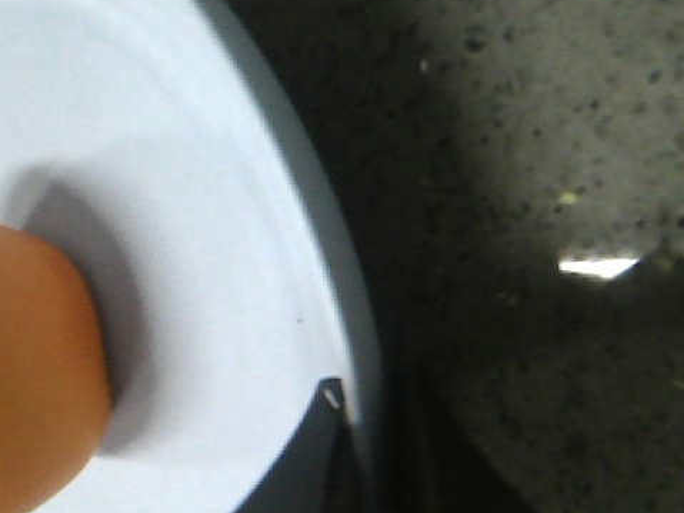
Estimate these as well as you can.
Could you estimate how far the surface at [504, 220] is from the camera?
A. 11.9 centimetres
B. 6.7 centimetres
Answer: A. 11.9 centimetres
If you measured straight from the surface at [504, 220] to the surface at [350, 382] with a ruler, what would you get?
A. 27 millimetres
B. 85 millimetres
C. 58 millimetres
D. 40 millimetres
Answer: D. 40 millimetres
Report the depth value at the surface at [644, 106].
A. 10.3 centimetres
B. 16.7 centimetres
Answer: A. 10.3 centimetres
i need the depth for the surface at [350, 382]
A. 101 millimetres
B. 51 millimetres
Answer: A. 101 millimetres
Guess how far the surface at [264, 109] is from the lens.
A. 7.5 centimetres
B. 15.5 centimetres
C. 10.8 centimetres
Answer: C. 10.8 centimetres
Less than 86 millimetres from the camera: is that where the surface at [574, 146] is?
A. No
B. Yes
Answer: A. No
